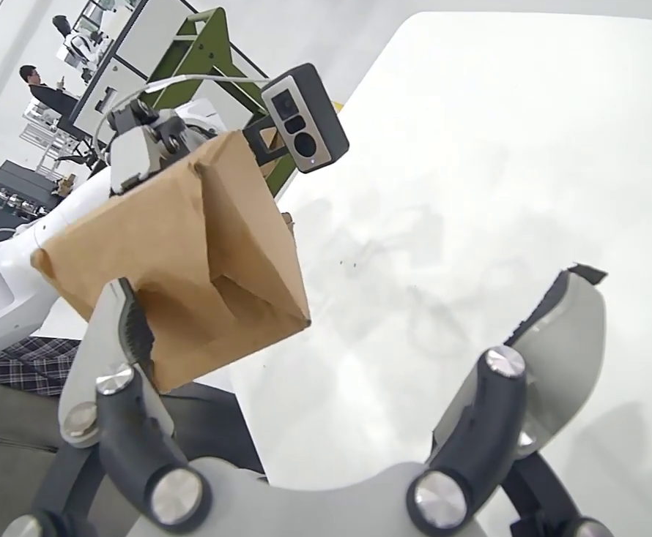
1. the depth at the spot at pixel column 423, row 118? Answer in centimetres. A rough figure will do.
42
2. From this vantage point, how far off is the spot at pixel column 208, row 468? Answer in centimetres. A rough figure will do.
6
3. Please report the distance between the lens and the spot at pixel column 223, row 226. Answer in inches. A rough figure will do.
5
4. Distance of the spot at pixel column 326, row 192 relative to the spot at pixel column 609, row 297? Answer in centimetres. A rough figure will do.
35
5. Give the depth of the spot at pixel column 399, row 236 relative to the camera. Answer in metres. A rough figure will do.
0.39
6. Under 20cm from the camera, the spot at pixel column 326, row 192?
nope
